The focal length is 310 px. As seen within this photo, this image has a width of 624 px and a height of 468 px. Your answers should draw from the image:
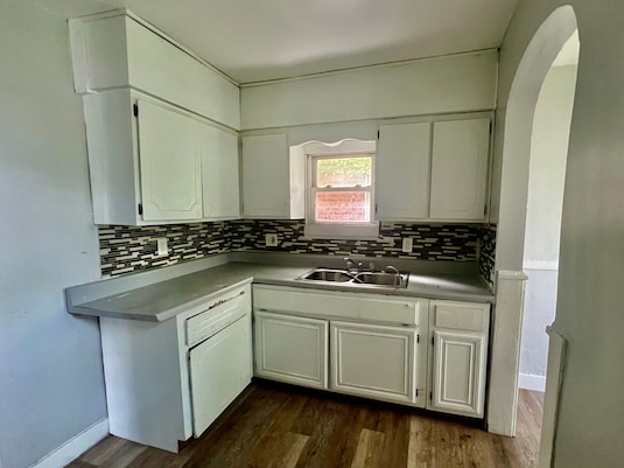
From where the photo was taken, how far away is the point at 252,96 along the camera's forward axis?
2.53 metres

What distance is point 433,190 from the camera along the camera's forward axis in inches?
82.1

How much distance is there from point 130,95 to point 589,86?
1.93 metres

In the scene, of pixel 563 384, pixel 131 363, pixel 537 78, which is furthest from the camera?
pixel 131 363

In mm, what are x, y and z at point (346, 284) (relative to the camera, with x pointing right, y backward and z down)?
(246, -2081, 345)

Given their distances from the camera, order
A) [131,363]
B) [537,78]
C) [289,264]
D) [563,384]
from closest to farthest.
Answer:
1. [563,384]
2. [537,78]
3. [131,363]
4. [289,264]

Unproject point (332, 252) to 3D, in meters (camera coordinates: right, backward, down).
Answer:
(0.19, -2.63, 0.16)

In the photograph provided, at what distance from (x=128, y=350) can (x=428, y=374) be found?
5.88 feet

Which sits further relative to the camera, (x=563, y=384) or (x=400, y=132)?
(x=400, y=132)

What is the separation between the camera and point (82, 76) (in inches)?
68.7

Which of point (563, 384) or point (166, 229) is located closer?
point (563, 384)

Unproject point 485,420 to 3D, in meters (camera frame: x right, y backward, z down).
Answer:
(1.08, -1.80, 1.16)

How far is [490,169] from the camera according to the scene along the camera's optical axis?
6.39ft

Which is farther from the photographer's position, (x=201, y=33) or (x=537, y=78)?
(x=201, y=33)

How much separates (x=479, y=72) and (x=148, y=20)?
6.32ft

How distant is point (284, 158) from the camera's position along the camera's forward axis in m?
2.50

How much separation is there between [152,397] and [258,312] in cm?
81

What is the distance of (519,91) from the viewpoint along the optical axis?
1551 mm

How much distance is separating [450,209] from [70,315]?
2.34 metres

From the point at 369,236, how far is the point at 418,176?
630 mm

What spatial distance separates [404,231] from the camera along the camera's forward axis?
2.41 meters

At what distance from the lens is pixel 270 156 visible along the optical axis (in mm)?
2550

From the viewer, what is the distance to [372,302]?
1980 millimetres
